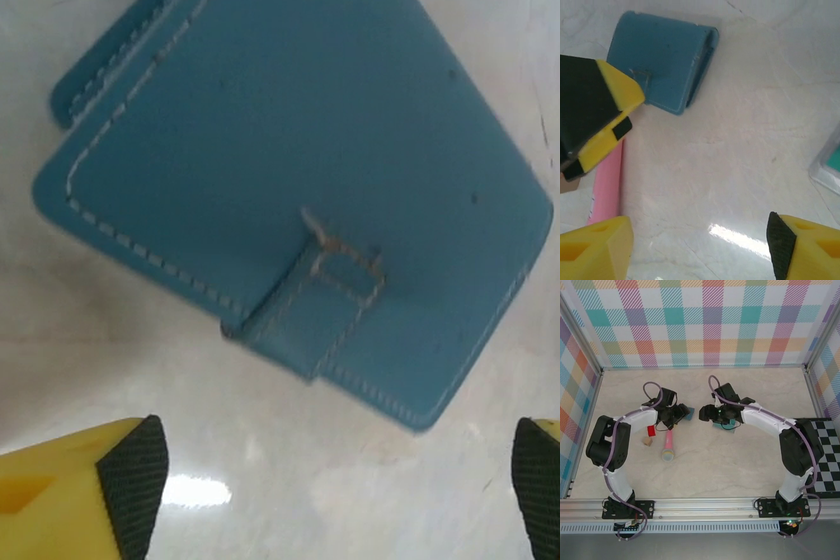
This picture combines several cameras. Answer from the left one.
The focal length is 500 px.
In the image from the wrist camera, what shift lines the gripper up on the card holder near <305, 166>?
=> Left by 0.2 inches; up by 1.9 inches
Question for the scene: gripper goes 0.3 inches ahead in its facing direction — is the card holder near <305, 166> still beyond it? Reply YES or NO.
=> YES
